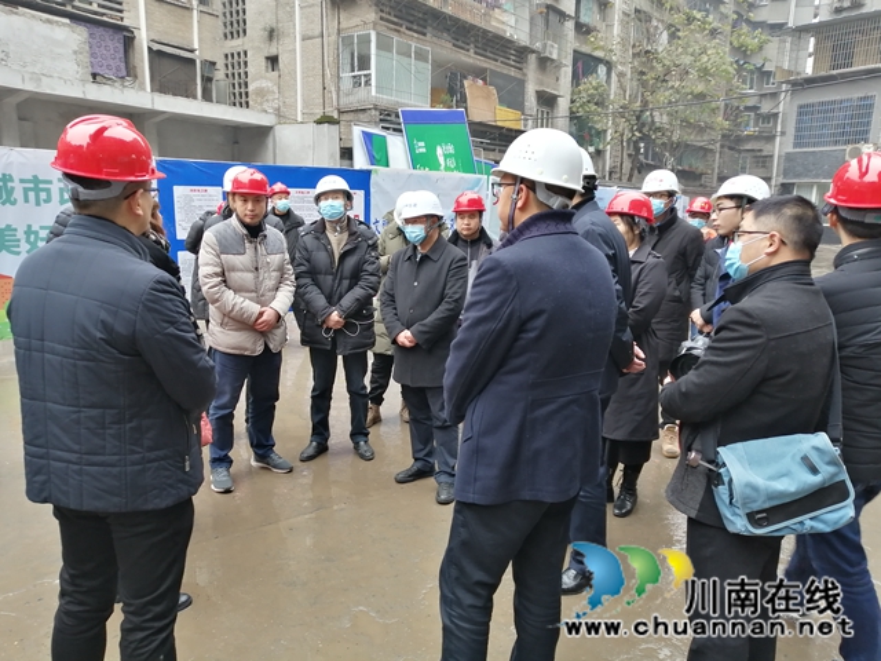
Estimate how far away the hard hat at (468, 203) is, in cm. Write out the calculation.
Endpoints: (452, 208), (485, 207)
Actual span ≈ 20.6 cm
Apparent span = sqrt((485 - 452)^2 + (208 - 207)^2) = 33 px
Focal length ≈ 690 px
Distance from the camera = focal length * actual span / apparent span = 690 * 20.6 / 33 = 430.7 cm
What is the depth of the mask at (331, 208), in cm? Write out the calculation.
Endpoints: (318, 210), (345, 210)
Actual span ≈ 15.9 cm
Apparent span = 345 - 318 = 27 px
Distance from the camera = focal length * actual span / apparent span = 690 * 15.9 / 27 = 406.3 cm
